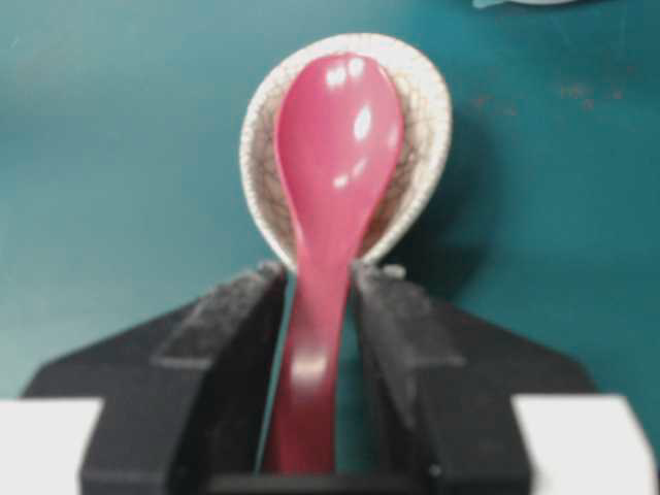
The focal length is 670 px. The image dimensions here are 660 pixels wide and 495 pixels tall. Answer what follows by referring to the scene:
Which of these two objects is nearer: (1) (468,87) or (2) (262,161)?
(2) (262,161)

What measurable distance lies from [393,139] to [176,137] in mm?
93

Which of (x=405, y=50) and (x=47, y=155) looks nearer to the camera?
(x=405, y=50)

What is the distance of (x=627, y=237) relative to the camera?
0.195 metres

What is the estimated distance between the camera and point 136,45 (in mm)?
281

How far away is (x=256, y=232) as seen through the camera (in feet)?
0.718

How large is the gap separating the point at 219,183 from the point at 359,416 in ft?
0.321

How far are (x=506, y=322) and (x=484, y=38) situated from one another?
0.384ft

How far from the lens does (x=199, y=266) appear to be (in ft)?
0.706

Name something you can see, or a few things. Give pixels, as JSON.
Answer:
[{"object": "glossy red-pink soup spoon", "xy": [329, 205]}]

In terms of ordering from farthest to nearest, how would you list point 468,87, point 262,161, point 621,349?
point 468,87
point 262,161
point 621,349

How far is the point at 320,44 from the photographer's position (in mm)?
221

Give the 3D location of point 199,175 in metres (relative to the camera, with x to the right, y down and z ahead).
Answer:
(-0.045, -0.029, 0.236)

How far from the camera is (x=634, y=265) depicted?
0.190 meters

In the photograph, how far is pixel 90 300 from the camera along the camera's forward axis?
0.215 metres

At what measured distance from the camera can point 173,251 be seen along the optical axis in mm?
220

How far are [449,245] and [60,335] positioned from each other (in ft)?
0.407

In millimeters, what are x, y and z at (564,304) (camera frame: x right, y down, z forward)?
(67, 13, 187)
